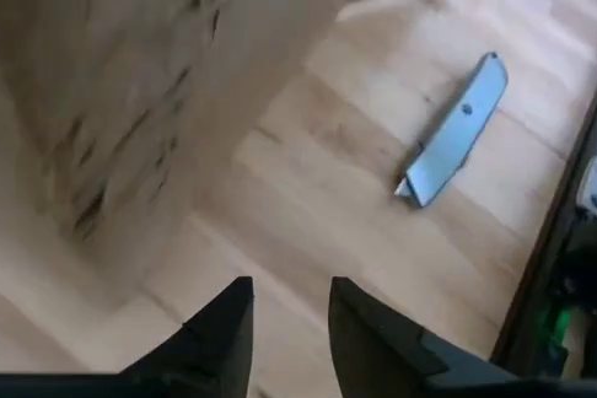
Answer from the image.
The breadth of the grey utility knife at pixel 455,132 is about 0.028m.
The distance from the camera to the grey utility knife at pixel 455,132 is 0.257m.
